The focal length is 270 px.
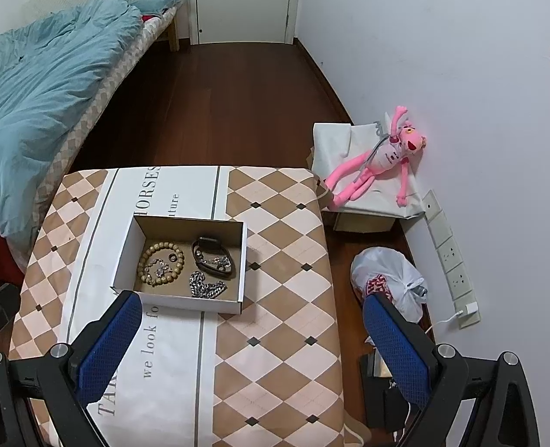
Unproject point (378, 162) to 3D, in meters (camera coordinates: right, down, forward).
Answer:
(0.357, -0.206, 0.853)

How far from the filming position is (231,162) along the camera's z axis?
1.155m

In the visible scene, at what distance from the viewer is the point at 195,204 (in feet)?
1.537

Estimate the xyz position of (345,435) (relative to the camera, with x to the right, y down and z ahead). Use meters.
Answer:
(0.125, 0.349, 0.327)

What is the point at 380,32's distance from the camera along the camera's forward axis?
0.840 m

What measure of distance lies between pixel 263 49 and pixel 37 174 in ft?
6.856

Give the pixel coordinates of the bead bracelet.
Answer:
(161, 265)

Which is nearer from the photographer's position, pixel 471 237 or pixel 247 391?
pixel 247 391

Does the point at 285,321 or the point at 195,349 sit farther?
the point at 285,321

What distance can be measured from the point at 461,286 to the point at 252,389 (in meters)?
0.644

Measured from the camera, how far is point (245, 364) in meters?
0.333

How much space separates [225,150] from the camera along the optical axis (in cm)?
119.1

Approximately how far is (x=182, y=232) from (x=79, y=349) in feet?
1.141

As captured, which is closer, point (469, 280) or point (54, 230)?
point (54, 230)

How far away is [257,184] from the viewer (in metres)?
0.509

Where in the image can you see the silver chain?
(205, 288)

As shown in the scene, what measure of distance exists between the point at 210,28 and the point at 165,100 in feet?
3.428

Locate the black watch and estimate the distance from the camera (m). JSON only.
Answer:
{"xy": [213, 258], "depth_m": 0.414}

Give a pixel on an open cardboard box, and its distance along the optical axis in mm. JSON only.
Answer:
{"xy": [124, 252], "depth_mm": 334}

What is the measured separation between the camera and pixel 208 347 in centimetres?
34.0

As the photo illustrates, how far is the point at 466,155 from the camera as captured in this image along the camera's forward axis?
22.81 inches
